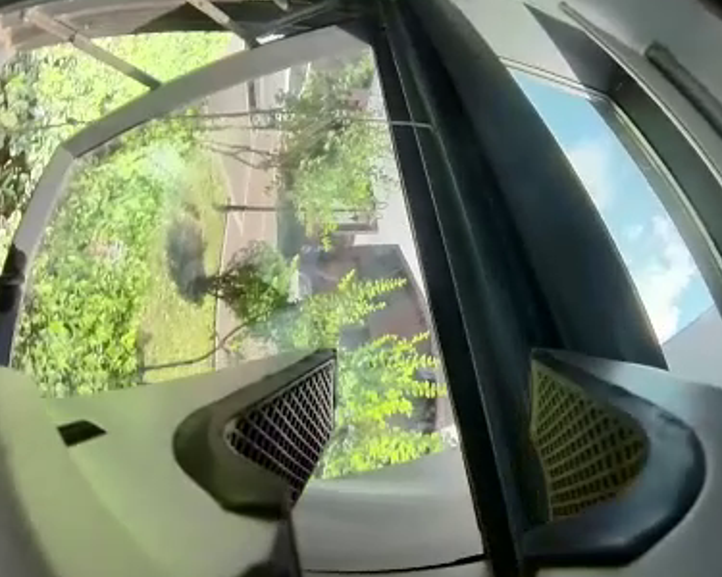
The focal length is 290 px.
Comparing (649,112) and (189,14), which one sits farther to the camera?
(649,112)

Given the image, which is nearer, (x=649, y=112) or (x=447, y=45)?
(x=447, y=45)

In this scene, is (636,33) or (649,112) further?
(649,112)

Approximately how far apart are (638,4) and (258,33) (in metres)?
0.782

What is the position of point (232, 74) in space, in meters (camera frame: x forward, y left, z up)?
(0.403, 0.237, 0.340)

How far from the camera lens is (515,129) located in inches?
6.28

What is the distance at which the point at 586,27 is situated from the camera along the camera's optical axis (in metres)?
0.280

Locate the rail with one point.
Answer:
[439,224]

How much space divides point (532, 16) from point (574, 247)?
1.847ft

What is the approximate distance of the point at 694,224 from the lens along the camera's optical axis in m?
0.388

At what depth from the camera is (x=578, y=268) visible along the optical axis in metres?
0.125

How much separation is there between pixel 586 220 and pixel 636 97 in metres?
0.781

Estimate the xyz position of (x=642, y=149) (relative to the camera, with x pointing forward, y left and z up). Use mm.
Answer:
(468, -704, 315)

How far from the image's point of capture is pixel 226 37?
0.368 meters

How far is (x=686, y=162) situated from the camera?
14.60 inches

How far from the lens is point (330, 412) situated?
101mm

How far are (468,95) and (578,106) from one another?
60.7 cm

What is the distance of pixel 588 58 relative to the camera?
15.85 inches
